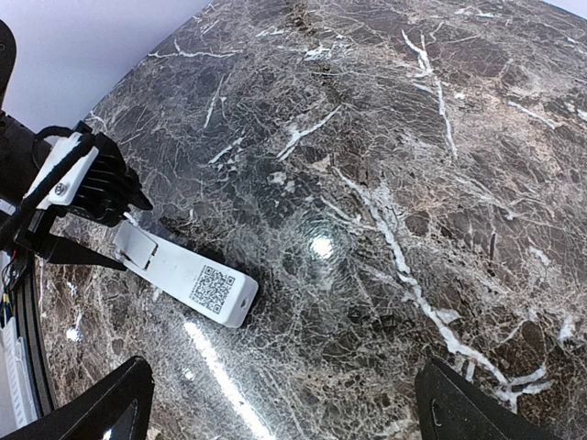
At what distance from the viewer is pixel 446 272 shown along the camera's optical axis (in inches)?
6.41

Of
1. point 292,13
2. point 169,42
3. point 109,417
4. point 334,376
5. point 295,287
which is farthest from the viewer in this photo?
point 169,42

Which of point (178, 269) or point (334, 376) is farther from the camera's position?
point (178, 269)

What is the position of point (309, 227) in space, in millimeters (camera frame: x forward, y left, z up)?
(212, -17, -5)

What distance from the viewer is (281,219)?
22.4 centimetres

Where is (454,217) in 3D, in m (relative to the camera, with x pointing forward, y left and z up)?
(0.174, -0.104, 0.002)

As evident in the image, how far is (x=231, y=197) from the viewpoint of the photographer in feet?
0.830

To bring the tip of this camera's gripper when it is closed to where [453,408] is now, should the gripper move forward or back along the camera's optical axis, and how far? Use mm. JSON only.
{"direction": "back", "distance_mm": 24}

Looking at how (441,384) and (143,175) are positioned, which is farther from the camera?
(143,175)

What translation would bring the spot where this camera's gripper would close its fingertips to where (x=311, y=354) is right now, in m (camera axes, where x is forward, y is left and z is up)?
(0.080, -0.015, -0.027)

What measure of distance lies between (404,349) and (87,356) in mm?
279

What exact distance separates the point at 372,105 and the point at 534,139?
0.428ft

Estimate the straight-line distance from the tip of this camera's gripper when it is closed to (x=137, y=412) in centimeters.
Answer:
5.1

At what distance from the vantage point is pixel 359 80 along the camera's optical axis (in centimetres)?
25.6

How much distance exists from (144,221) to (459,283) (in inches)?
10.73

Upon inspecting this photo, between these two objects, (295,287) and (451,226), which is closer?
(451,226)

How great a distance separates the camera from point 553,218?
145 millimetres

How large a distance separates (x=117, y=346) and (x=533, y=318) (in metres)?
0.306

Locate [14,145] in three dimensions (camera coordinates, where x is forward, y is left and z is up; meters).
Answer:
(0.156, 0.185, 0.052)

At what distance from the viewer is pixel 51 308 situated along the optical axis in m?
0.301

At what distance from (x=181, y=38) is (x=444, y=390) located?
0.606 meters

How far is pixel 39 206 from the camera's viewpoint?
17.1 cm

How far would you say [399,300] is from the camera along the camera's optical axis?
16.8cm

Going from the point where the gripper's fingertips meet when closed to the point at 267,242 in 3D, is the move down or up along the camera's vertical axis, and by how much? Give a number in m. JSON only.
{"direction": "up", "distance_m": 0.037}

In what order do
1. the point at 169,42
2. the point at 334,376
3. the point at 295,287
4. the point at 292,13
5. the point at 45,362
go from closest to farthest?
the point at 334,376 → the point at 295,287 → the point at 45,362 → the point at 292,13 → the point at 169,42

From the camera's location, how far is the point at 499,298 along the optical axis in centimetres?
14.3

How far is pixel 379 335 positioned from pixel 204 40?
0.477m
